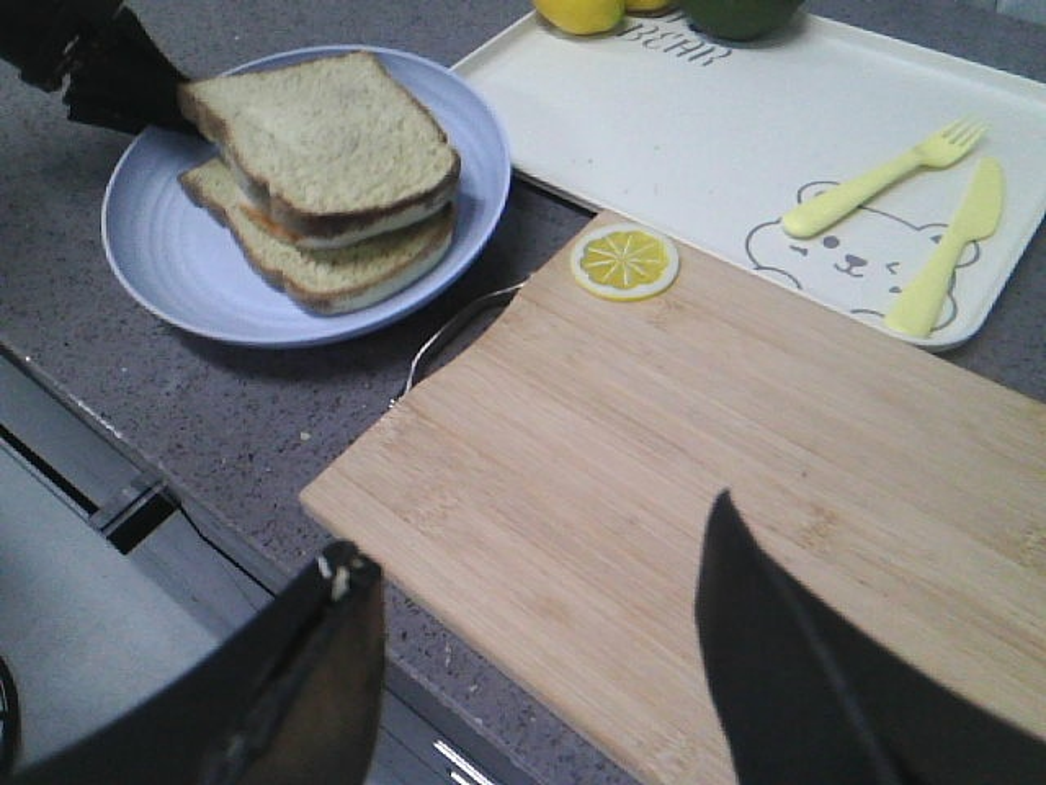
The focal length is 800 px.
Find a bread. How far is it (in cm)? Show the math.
Position in the image: (335, 154)
Endpoints: (233, 170), (442, 131)
Apparent span = sqrt((442 - 233)^2 + (170 - 131)^2) = 213 px
Real span ≈ 11.6 cm
Depth = focal length * real span / apparent span = 800 * 11.6 / 213 = 43.6 cm
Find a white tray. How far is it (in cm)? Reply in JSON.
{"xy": [688, 134], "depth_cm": 52.7}
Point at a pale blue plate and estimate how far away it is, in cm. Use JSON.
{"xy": [175, 260], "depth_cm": 46.8}
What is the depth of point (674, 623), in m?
0.309
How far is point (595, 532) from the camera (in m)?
0.335
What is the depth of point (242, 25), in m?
0.649
